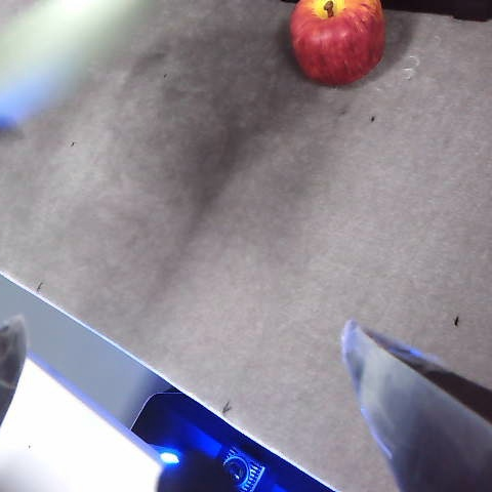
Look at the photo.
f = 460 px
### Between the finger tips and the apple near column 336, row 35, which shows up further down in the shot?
In the shot, the finger tips appear further down.

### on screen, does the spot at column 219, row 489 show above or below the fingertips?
The spot at column 219, row 489 appears below the fingertips in the photo.

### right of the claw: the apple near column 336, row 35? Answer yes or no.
Yes

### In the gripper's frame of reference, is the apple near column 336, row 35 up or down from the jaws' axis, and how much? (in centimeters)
Shift 9.2cm up.

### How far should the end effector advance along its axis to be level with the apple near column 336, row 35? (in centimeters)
About 24.9cm, forward only.

